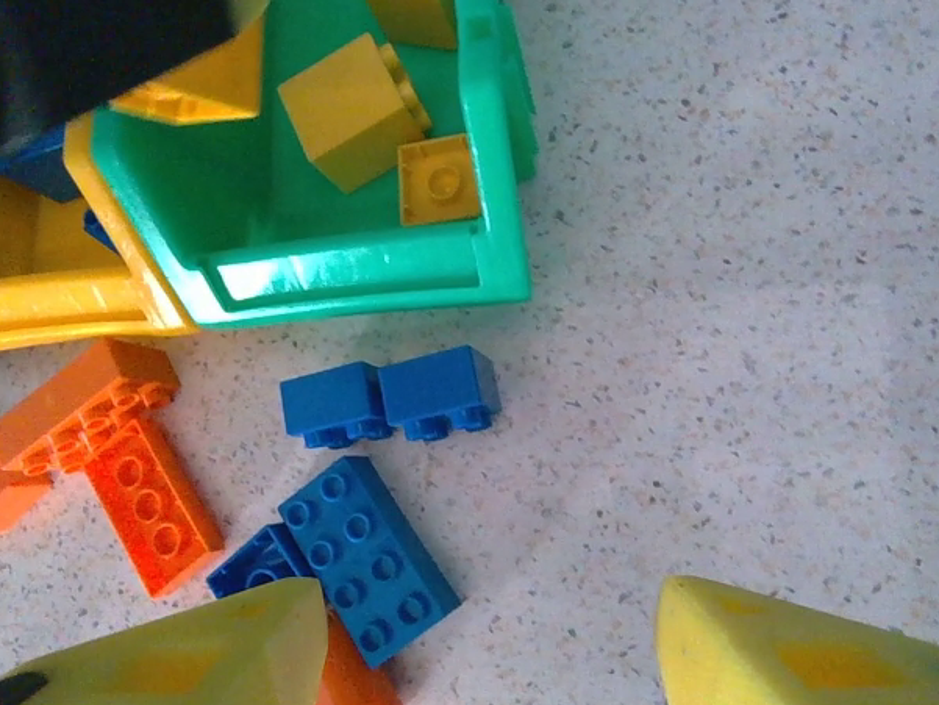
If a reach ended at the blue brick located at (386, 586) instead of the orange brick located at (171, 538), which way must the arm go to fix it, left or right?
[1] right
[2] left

[2]

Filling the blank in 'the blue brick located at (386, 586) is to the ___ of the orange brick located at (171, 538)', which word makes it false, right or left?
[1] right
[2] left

[2]

